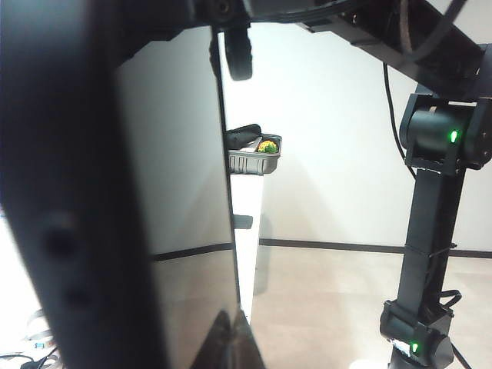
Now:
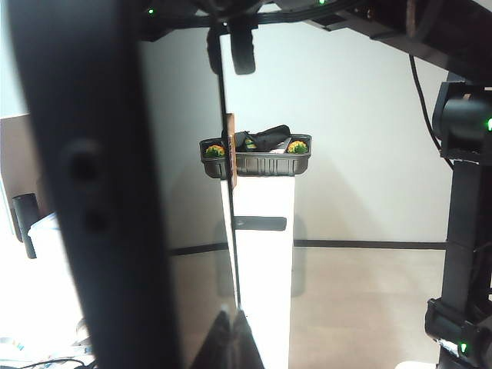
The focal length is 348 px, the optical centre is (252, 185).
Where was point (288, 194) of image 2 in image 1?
[256, 192]
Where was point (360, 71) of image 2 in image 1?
[333, 76]
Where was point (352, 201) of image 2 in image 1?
[318, 203]
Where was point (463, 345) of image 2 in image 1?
[415, 345]
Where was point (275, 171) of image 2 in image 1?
[244, 169]
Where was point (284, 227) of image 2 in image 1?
[250, 225]
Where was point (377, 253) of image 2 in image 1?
[338, 254]
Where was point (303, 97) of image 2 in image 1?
[276, 97]
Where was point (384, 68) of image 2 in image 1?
[355, 75]
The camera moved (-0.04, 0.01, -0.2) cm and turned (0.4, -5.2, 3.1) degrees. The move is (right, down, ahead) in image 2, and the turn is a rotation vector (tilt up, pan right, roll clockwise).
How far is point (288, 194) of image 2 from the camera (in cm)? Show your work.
In image 1: (256, 192)
Lens distortion: small
With the camera's turn undone = (256, 192) rotated by (-0.4, 5.2, -3.1) degrees = (288, 193)
Disparity in y = 193 − 194 = -1 px, too small to triangulate
Estimated depth ≈ 133.3 cm
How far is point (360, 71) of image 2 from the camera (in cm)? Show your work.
In image 1: (333, 76)
Lens distortion: small
With the camera's turn undone = (333, 76) rotated by (-0.4, 5.2, -3.1) degrees = (361, 71)
Disparity in x = 361 − 360 = 1 px, too small to triangulate
Estimated depth ≈ 196.4 cm
